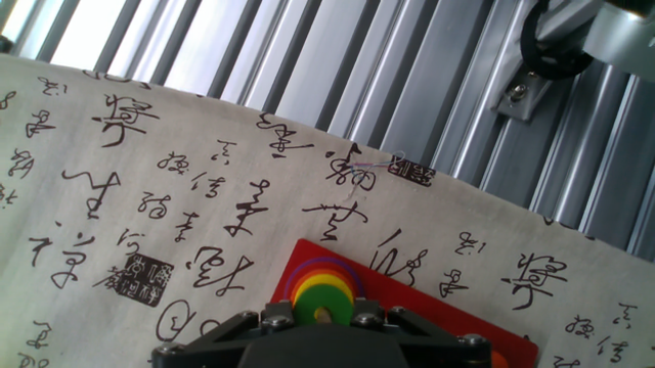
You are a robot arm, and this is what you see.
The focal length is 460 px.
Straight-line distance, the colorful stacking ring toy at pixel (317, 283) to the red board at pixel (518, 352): 149 millimeters.
